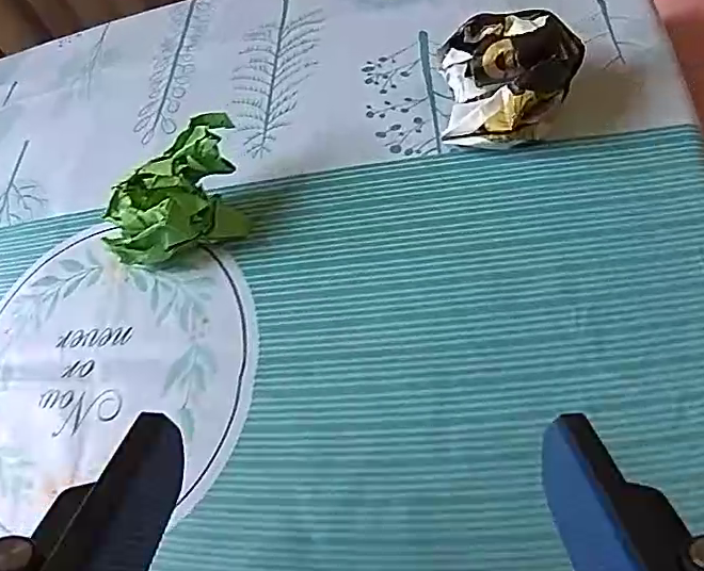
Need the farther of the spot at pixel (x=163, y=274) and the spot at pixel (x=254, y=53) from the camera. the spot at pixel (x=254, y=53)
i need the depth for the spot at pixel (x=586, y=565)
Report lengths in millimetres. about 93 mm
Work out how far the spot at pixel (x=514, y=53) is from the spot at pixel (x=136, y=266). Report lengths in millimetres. about 233 mm
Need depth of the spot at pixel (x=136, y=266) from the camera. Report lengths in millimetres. about 359 mm
